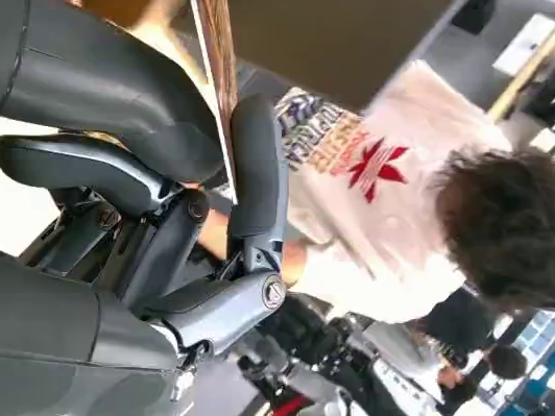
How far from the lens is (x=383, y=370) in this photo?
2.003 metres

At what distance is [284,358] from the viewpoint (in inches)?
76.26

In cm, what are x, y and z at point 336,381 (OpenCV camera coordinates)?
(23.7, 71.0, 189.1)

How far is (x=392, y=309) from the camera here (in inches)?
32.66

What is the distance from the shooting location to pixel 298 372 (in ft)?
6.175

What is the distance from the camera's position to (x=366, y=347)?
207.4 centimetres

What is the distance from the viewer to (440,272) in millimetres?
803

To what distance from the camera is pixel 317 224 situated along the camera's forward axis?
0.880m

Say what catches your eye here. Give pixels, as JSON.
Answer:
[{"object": "card", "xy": [214, 57]}]

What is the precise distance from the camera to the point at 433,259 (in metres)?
0.794
